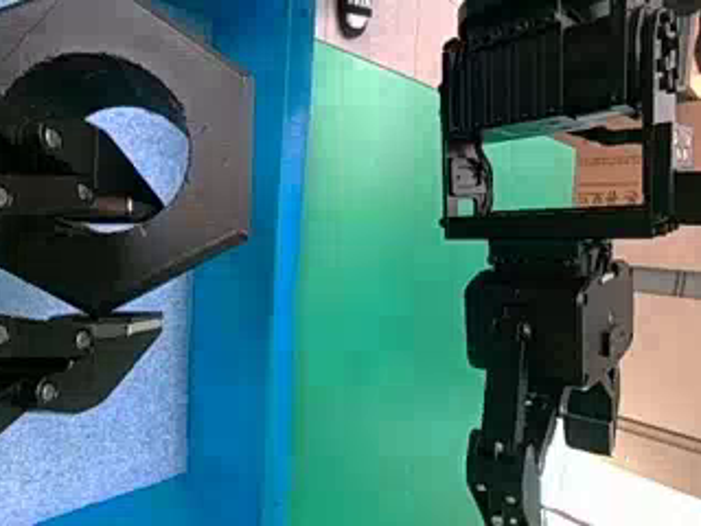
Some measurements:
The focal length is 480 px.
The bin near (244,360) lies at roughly 310 millimeters from the camera.
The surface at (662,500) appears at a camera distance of 1815 millimeters.
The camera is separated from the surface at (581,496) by 1864 millimeters.
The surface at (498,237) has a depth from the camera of 226 millimeters.
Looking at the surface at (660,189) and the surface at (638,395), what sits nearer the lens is the surface at (660,189).
